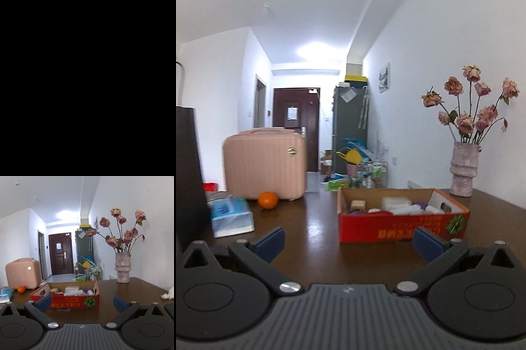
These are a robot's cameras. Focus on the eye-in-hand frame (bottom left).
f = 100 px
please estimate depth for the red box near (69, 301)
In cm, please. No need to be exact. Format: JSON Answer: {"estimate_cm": 40}
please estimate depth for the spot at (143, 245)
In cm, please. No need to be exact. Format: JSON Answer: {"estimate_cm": 74}
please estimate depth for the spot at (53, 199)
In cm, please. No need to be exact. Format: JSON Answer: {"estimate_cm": 238}
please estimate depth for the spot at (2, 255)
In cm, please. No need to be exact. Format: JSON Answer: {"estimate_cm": 247}
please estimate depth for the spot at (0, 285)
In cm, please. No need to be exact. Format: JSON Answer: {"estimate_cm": 252}
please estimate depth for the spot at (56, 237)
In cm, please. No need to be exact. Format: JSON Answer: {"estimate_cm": 484}
